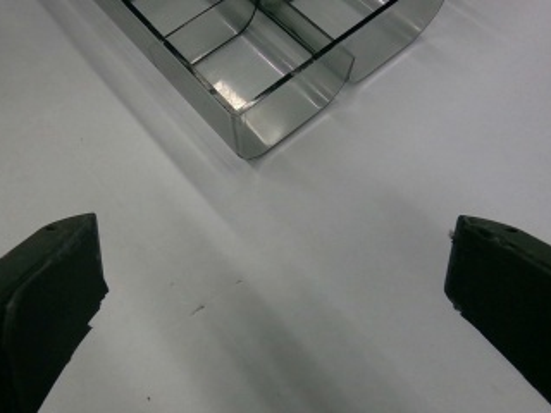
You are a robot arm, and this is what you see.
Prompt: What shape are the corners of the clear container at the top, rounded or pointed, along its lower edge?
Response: The container's lower edge curves round at the corners.

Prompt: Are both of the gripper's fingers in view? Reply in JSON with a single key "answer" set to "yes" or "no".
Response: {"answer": "yes"}

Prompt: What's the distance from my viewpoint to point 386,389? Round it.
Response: 14 centimetres

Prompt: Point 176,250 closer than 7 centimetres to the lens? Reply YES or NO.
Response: NO

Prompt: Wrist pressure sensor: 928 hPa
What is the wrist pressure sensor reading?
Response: 928 hPa

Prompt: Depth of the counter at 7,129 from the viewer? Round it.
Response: 17 centimetres

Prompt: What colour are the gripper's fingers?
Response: The gripper's fingers are black.

